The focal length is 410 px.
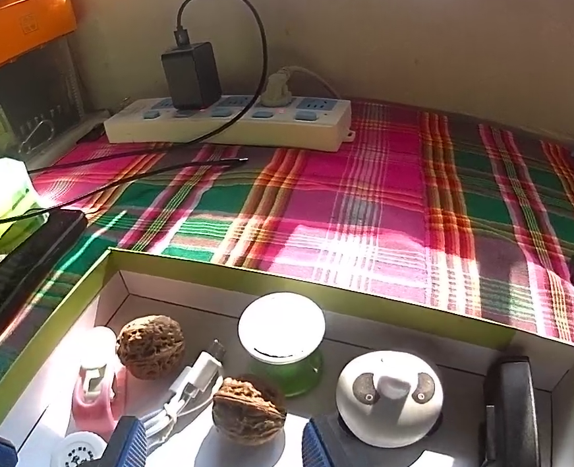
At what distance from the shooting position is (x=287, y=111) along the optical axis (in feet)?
1.215

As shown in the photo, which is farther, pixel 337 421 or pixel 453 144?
pixel 453 144

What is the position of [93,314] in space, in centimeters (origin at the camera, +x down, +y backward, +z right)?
(4.0, -19.2, -10.1)

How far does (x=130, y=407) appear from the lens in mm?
161

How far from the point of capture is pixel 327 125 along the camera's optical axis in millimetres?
340

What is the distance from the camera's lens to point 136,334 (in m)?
0.162

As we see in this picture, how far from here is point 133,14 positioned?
45.0cm

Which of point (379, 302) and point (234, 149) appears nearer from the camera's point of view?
point (379, 302)

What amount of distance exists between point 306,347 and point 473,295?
118 mm

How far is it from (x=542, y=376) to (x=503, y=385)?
3.9 centimetres

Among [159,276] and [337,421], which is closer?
[337,421]

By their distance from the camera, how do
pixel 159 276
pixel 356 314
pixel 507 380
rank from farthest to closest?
pixel 159 276, pixel 356 314, pixel 507 380

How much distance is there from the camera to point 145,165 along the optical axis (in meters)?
0.362

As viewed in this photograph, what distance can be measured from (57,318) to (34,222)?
18.1 centimetres

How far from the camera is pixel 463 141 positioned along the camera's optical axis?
37.6 cm

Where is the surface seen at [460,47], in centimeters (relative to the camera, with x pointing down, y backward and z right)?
(-21.1, -38.5, 19.3)

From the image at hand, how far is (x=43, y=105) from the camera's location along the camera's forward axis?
1.462 ft

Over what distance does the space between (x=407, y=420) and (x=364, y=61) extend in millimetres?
396

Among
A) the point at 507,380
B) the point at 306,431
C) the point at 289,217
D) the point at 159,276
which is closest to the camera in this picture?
the point at 306,431

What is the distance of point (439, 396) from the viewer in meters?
0.146

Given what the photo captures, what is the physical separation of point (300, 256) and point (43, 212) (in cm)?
20.3

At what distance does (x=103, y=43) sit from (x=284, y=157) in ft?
1.135

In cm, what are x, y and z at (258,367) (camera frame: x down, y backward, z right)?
(5.7, -16.7, -1.2)
